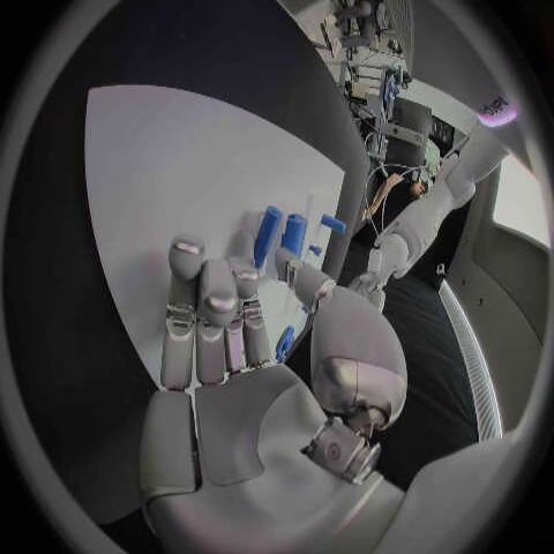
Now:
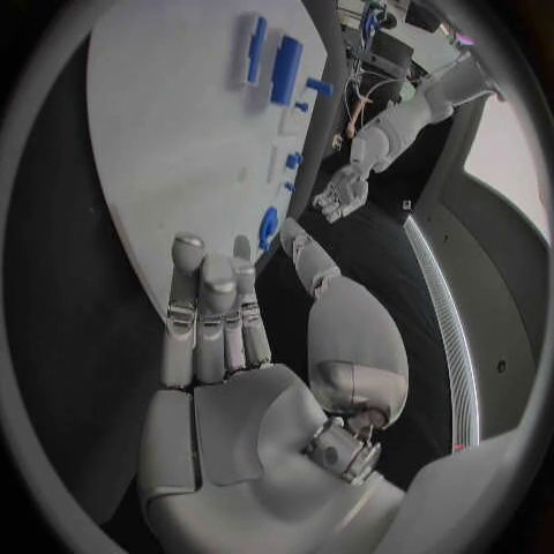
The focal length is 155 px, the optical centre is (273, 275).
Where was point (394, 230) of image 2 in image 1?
[428, 298]
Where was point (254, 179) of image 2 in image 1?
[268, 324]
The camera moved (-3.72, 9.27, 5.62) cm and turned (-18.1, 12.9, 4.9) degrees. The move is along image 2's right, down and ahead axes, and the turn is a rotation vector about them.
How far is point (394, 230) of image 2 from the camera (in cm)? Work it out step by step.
Match in image 1: (428, 298)
Lens distortion: too large to triangulate
Estimated depth: about 197.4 cm
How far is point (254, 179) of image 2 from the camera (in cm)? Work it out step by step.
Match in image 1: (268, 324)
Lens distortion: too large to triangulate
Estimated depth: about 19.7 cm
